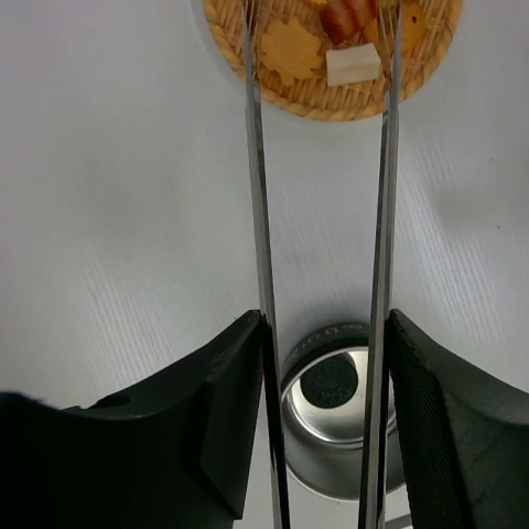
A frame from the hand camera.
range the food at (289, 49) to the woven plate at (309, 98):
1.3 in
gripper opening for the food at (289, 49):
1.7 in
